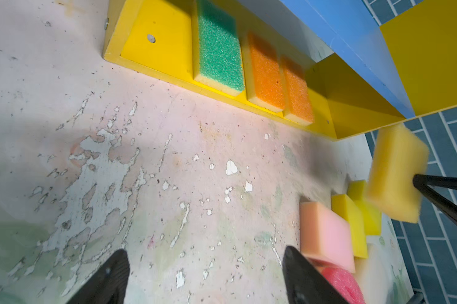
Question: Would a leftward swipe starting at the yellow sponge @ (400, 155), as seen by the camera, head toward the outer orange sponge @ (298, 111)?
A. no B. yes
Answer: B

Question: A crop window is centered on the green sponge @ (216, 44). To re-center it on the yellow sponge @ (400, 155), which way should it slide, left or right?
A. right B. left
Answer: A

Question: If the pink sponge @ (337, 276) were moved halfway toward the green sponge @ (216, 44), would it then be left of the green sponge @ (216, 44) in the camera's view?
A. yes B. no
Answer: B

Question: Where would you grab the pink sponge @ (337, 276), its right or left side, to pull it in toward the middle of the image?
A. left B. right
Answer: A

